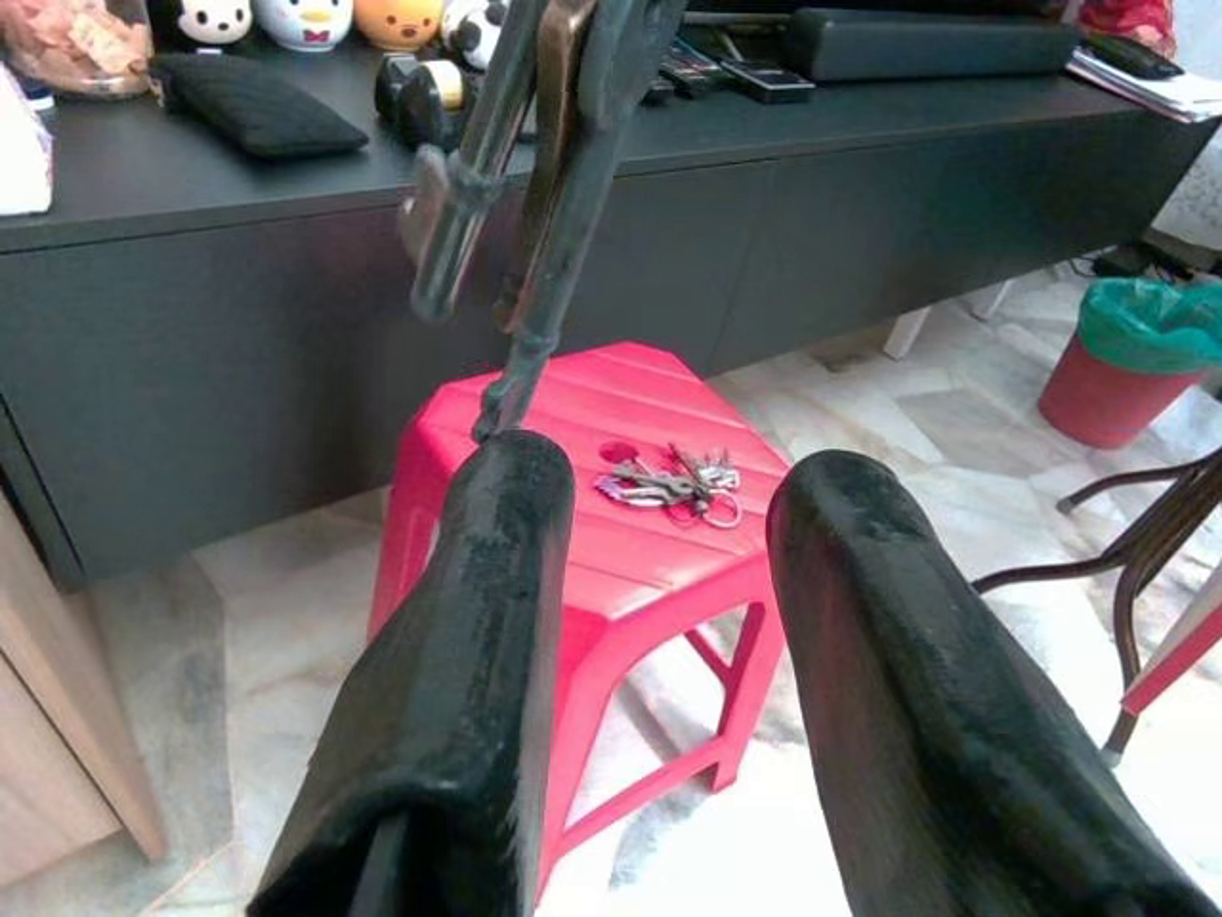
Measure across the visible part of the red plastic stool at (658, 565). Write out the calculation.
Real size ~ 43.5 cm
Edge pixels: (651, 349), (667, 790)
Size in the image = sqrt((667 - 651)**2 + (790 - 349)**2) = 441 px
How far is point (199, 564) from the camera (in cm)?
99.5
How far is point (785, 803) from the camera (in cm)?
89.8
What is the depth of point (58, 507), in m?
0.623
